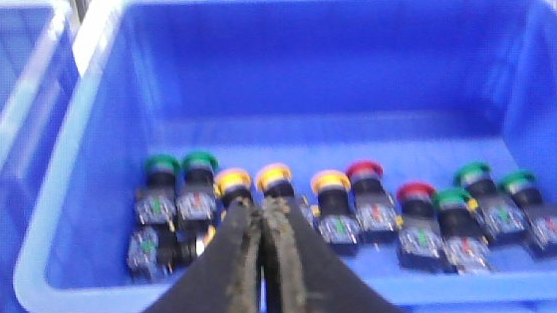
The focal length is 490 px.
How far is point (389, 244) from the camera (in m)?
0.454
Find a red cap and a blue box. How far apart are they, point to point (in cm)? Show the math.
Red cap: pixel (417, 186), depth: about 46.8 cm
Blue box: pixel (425, 80), depth: about 55.1 cm
Offset in the image plane: about 11.4 cm
Depth offset = 55.1 - 46.8 = 8.3 cm
Straight-line distance = sqrt(offset in the image plane^2 + depth offset^2) = sqrt(11.4^2 + 8.3^2) = 14.1 cm
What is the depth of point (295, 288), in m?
0.075
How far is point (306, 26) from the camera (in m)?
0.496
